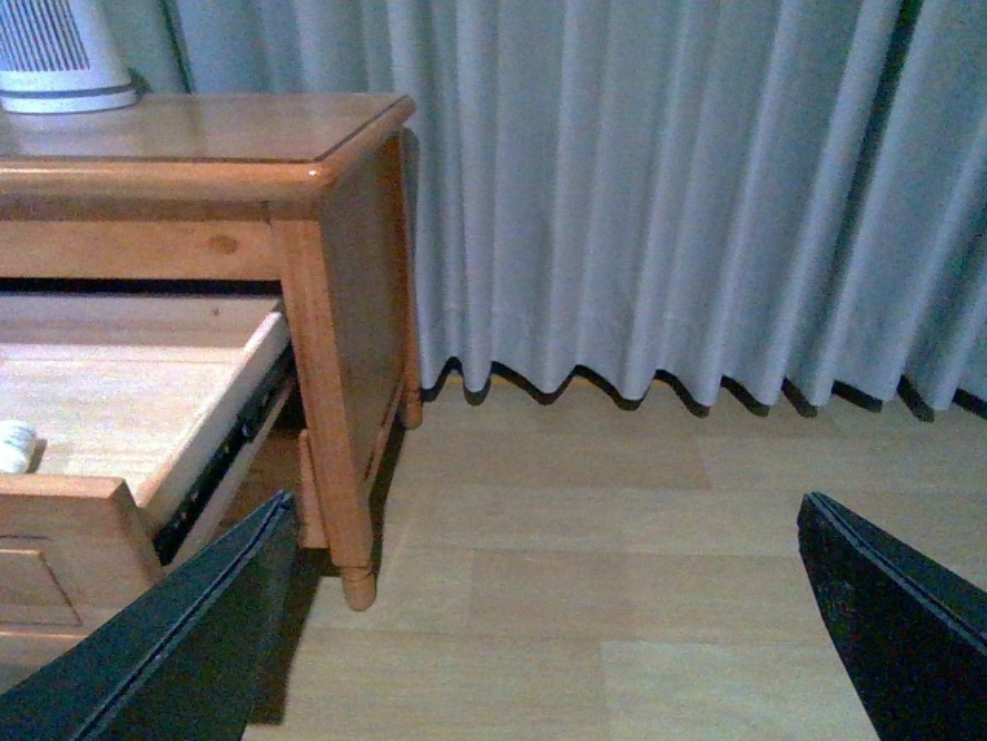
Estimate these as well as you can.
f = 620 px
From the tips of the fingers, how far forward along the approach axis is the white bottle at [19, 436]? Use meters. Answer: 0.224 m.
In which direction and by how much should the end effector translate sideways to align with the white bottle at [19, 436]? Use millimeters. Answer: 296 mm left.
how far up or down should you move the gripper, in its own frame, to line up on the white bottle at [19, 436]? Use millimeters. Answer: 145 mm down.
